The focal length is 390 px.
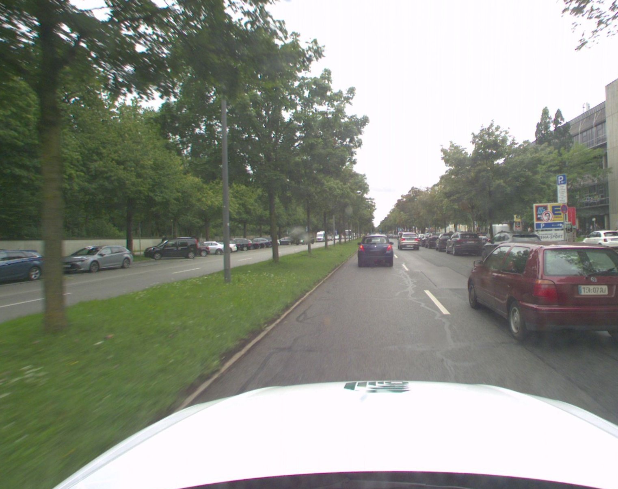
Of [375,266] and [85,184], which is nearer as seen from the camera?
[375,266]

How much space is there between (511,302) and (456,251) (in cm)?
2159

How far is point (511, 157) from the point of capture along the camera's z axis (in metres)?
25.7

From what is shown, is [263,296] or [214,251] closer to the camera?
[263,296]

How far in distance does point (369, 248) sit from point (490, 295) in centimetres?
1109

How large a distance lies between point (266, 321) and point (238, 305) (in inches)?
43.6

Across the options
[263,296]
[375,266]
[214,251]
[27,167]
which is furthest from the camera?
[214,251]

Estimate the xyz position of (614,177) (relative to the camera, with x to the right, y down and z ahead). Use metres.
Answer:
(40.32, -8.62, 45.89)

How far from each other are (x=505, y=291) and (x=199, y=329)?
4427 millimetres

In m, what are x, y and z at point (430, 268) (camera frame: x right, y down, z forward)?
(5.38, 1.04, 16.62)

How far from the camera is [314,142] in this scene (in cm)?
1309

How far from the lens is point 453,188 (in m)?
24.5

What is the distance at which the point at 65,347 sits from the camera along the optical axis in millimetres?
5060

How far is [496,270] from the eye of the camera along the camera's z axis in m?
6.50

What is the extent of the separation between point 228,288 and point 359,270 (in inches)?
286

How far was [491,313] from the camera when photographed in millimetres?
7079

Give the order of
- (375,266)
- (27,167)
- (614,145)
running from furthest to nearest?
(614,145)
(27,167)
(375,266)

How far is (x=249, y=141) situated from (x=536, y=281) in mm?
11409

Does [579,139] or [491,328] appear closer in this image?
[491,328]

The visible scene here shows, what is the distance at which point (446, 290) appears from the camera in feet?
33.5

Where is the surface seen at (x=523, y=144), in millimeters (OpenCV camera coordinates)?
(14705, -6734, 24794)

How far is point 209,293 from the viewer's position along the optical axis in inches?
375

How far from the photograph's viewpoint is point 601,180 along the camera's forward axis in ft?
148
